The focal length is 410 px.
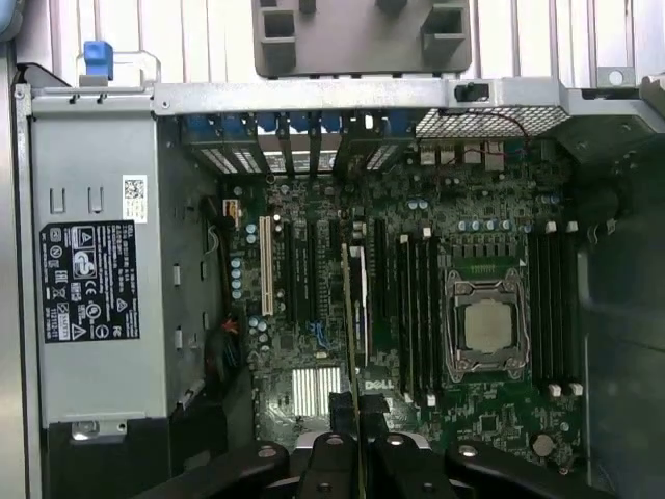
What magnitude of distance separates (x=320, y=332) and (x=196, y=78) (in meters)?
0.264

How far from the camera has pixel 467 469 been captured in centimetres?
10.2

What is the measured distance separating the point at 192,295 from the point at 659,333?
0.338 metres

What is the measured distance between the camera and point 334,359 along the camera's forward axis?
37.2 centimetres

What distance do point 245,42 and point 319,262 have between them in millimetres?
222

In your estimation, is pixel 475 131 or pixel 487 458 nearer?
pixel 487 458

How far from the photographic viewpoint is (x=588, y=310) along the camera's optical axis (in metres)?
0.374

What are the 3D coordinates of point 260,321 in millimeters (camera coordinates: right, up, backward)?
(-64, -60, -367)

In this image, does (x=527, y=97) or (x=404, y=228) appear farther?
(x=404, y=228)

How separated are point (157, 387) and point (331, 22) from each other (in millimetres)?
349

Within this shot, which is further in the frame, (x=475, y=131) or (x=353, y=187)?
(x=353, y=187)

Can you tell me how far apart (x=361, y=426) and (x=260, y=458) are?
0.046 metres

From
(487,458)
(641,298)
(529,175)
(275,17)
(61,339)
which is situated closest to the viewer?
(487,458)

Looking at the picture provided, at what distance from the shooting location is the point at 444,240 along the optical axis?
0.378 m

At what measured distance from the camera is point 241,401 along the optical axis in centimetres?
30.7

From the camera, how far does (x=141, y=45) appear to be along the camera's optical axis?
384mm

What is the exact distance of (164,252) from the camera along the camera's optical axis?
23.0 cm

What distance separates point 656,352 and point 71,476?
392 mm

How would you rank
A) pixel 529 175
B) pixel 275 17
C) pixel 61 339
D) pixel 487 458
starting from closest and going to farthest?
1. pixel 487 458
2. pixel 61 339
3. pixel 275 17
4. pixel 529 175

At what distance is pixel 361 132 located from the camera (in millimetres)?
261

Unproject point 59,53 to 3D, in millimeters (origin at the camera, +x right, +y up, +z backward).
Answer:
(-255, 188, -380)

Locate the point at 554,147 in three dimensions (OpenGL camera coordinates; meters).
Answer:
(0.197, 0.095, -0.361)

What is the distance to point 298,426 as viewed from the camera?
0.370m
